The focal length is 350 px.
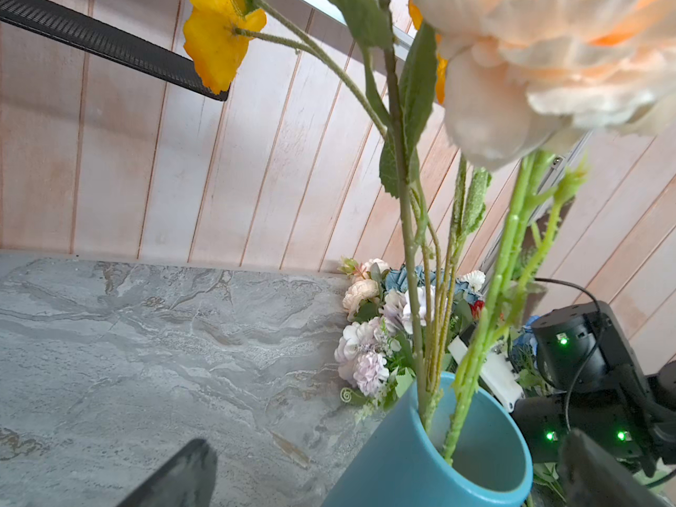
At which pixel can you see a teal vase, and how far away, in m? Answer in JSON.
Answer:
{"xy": [415, 483], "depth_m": 0.158}

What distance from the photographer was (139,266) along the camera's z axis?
19.93 inches

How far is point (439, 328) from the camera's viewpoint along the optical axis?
17.8 cm

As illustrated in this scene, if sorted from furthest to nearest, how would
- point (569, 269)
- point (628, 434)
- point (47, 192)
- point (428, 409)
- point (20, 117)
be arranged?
point (569, 269) → point (47, 192) → point (20, 117) → point (628, 434) → point (428, 409)

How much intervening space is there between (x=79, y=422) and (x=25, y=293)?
0.543 ft

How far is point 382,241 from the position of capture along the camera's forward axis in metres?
0.725

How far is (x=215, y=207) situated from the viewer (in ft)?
1.815

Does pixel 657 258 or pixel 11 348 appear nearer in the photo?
pixel 11 348

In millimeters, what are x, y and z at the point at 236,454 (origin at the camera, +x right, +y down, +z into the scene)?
(-93, 178, 351)

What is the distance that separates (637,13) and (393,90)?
0.217 ft

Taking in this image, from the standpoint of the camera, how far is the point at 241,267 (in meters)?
0.623

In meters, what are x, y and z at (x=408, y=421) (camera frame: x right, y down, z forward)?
(0.035, 0.077, 0.170)

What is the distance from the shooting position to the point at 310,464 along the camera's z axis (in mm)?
365

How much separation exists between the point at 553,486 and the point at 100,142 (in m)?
0.662

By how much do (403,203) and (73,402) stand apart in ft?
1.171

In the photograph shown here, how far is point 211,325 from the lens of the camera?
467 millimetres

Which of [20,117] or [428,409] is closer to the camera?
[428,409]

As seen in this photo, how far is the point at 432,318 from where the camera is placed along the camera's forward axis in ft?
0.596
